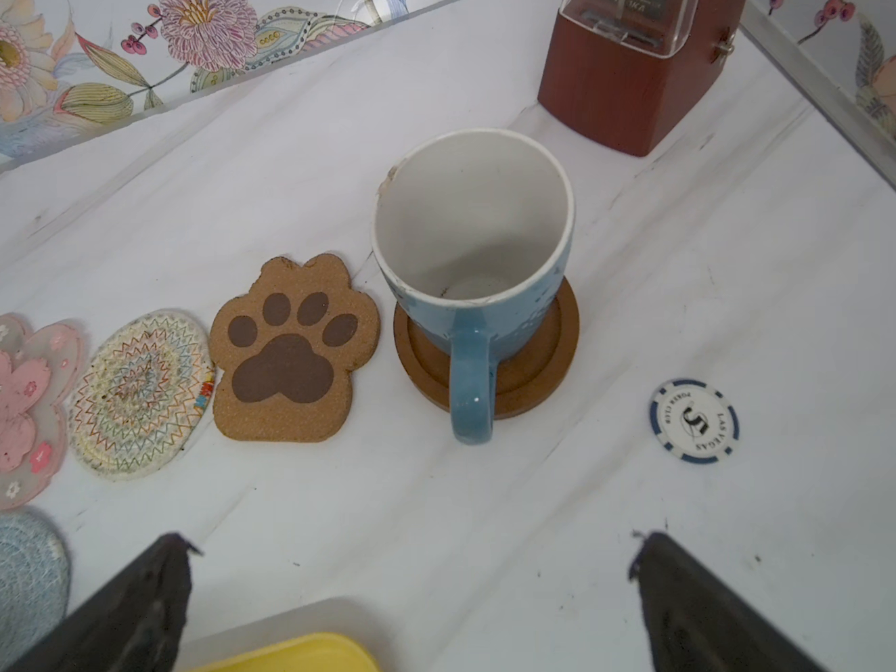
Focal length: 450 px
- the poker chip at (695, 421) side relative to gripper (left/right): Right.
- the dark wooden coaster at (532, 373) side relative to gripper (left/right): Right.
- forward gap from fingertips along the gripper's axis to the dark wooden coaster at (532, 373): 146 mm.
